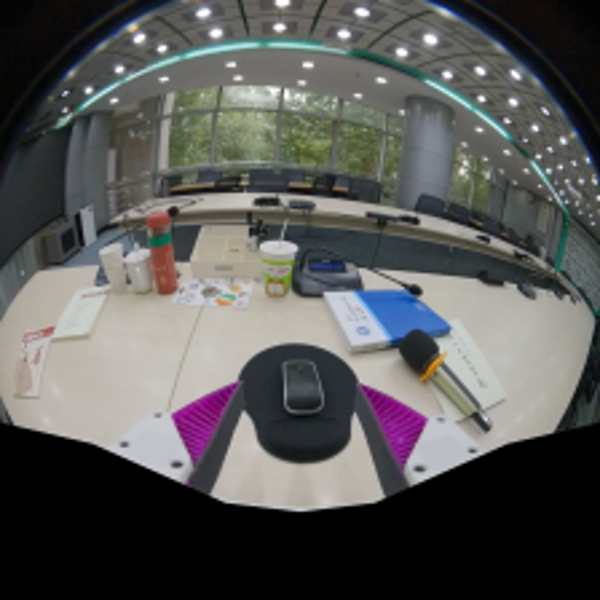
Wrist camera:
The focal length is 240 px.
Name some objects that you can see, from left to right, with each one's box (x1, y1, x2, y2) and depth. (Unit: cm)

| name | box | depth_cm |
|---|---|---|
| white paper cup | [104, 262, 126, 295] | 52.8 |
| white paper cup | [126, 249, 153, 292] | 50.6 |
| orange bottle | [147, 212, 177, 295] | 47.5 |
| paper sheet | [171, 279, 254, 308] | 60.7 |
| cardboard box | [190, 225, 262, 279] | 68.4 |
| black mouse pad | [238, 346, 356, 463] | 28.6 |
| white paper cup | [260, 241, 297, 297] | 52.7 |
| blue and white book | [324, 289, 450, 351] | 52.1 |
| black microphone | [364, 212, 421, 228] | 168.8 |
| black microphone | [399, 329, 493, 431] | 39.7 |
| paper sheet | [426, 319, 506, 421] | 44.6 |

